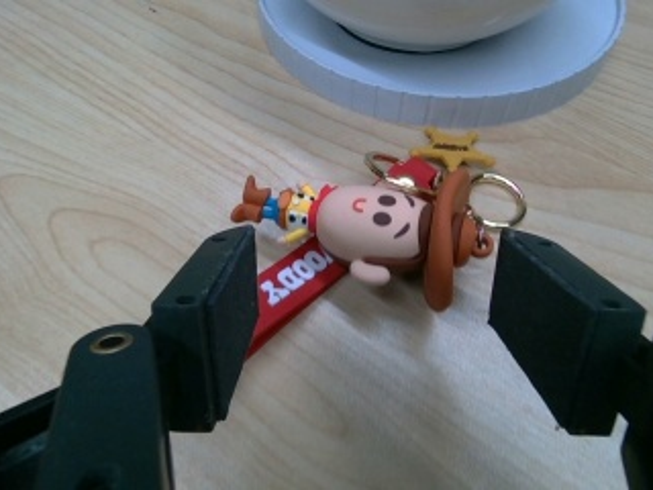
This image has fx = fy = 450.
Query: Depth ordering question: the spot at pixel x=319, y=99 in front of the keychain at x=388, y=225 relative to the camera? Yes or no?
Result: no
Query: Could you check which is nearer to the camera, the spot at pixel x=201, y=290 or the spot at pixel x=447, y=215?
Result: spot at pixel x=201, y=290
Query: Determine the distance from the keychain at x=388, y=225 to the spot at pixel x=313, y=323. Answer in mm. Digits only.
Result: 39
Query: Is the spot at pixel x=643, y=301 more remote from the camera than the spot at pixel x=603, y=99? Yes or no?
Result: no
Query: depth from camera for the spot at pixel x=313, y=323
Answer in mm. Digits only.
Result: 135
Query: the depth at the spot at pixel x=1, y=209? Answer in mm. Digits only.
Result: 161
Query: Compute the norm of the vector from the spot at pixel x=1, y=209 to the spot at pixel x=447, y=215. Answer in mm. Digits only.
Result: 155
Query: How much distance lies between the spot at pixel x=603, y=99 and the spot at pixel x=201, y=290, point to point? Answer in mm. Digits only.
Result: 188
